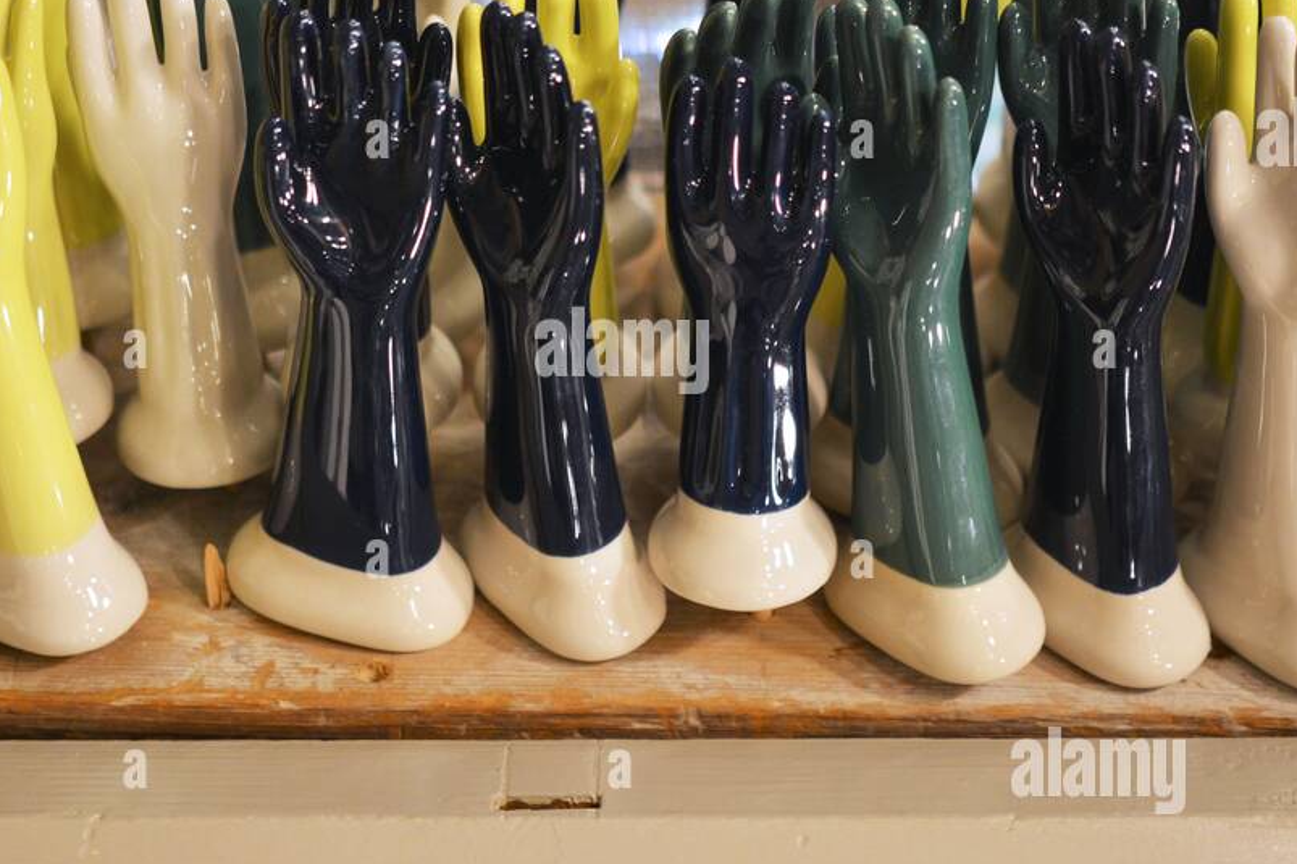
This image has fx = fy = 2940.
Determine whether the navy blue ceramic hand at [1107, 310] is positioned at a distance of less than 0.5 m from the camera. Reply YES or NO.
NO.
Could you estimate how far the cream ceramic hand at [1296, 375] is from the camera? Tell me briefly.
1.114 m from the camera.
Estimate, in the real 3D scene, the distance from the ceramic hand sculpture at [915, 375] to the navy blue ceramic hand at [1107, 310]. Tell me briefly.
Estimated: 0.077 m.
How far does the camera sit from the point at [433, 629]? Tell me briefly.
Roughly 1.160 m.
